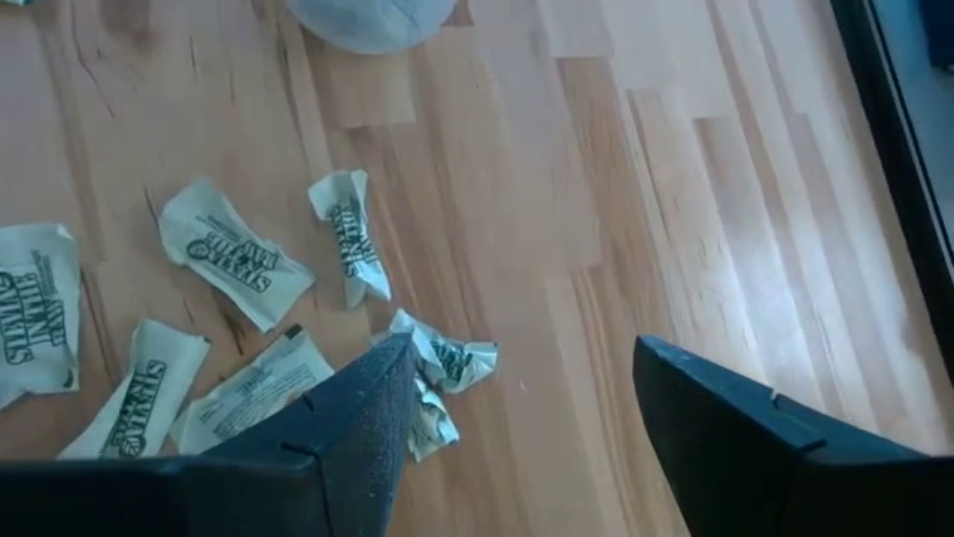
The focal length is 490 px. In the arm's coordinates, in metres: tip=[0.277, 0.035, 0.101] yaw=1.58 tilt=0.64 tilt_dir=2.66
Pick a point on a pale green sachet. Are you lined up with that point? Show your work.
Pale green sachet: pixel (210, 243)
Going straight down, the gripper lands at: (427, 360)
Error right in the picture: about -0.087 m
Error up in the picture: about 0.044 m
Picture right, in the arm's axes = (cos(yaw), sin(yaw)) = (cos(1.58), sin(1.58)) = (-0.009, 1.000)
Picture up, in the arm's axes = (-sin(yaw), cos(yaw)) = (-1.000, -0.009)
Move = error right * picture right + error up * picture up = -0.087 * (-0.009, 1.000) + 0.044 * (-1.000, -0.009) = (-0.043, -0.087) m
Target = tip + move = (0.277, 0.035) + (-0.043, -0.087) = (0.234, -0.052) m
Length of the move = sqrt((-0.043)^2 + (-0.087)^2) = 0.097 m
Lined up (within 0.02 m)? 0.097 >= 0.02, so no
